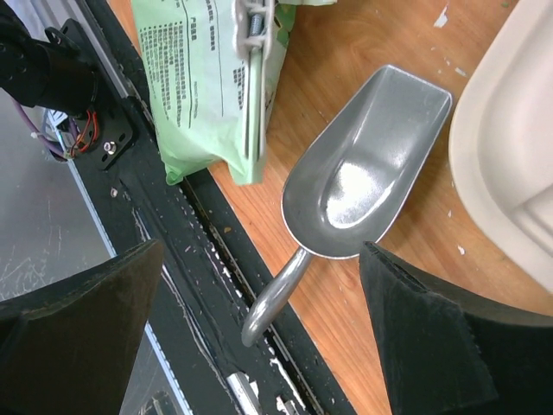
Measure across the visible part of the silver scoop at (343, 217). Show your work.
Real span ≈ 7.7 cm
Edges: (284, 187), (381, 236)
Apparent span = sqrt((381 - 284)^2 + (236 - 187)^2) = 109 px
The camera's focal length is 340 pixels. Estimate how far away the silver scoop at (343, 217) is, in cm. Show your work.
Depth = focal length * real span / apparent span = 340 * 7.7 / 109 = 24.0 cm
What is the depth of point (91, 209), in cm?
40.5
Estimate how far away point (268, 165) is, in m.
0.30
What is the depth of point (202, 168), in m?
0.33
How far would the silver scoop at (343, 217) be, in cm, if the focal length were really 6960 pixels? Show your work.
Depth = focal length * real span / apparent span = 6960 * 7.7 / 109 = 491.7 cm
